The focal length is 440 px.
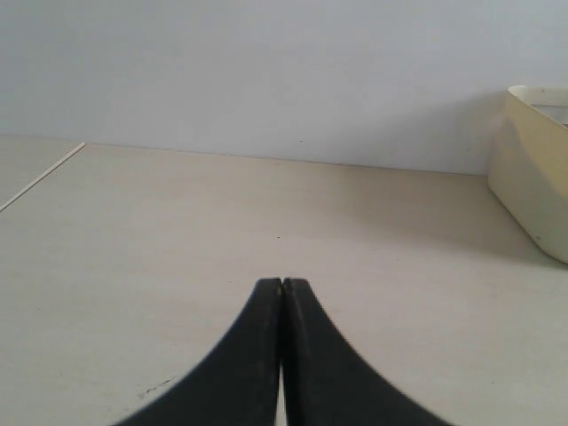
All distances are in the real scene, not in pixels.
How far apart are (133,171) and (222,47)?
0.221 metres

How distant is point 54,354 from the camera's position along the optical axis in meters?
0.348

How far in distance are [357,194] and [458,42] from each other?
0.811ft

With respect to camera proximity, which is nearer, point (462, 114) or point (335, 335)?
point (335, 335)

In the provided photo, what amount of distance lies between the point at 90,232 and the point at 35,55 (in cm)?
32.8

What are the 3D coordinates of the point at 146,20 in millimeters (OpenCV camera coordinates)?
(-189, -241, 614)

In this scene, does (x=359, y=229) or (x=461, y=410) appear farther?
(x=359, y=229)

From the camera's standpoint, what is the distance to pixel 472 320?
406 millimetres

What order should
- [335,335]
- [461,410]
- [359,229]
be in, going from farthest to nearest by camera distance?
[359,229]
[461,410]
[335,335]

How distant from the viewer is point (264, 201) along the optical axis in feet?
1.921

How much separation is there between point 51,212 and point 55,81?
9.70 inches

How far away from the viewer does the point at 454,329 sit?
0.394 m

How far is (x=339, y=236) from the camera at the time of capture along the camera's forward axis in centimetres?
52.0

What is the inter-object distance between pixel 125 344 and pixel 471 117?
554mm

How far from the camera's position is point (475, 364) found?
14.22 inches

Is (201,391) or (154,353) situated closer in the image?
(201,391)

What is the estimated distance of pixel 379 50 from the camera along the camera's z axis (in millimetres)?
611

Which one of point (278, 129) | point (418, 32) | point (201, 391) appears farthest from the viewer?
point (278, 129)

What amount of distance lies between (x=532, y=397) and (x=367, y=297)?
0.492ft

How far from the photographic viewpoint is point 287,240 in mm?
505

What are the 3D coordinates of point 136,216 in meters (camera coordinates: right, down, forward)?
(-0.178, 0.029, 0.532)

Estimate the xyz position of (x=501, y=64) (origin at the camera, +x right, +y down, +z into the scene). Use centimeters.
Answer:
(30.3, -17.8, 61.0)

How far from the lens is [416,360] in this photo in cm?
36.1
